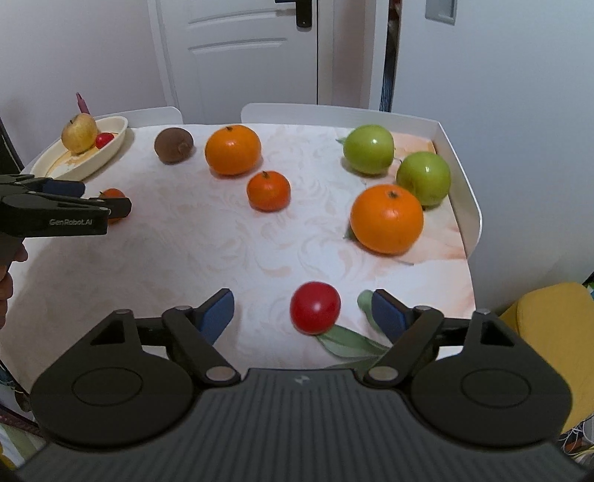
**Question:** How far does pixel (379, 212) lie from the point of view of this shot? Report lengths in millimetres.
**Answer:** 191 mm.

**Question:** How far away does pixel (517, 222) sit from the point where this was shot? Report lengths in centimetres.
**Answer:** 47.1 cm.

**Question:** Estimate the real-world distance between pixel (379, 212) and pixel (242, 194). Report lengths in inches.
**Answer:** 5.5 in.

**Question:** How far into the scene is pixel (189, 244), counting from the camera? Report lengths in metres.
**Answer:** 0.224 m.

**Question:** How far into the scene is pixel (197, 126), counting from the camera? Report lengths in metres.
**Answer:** 0.384 m.

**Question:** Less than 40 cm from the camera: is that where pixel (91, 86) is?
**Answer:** No.

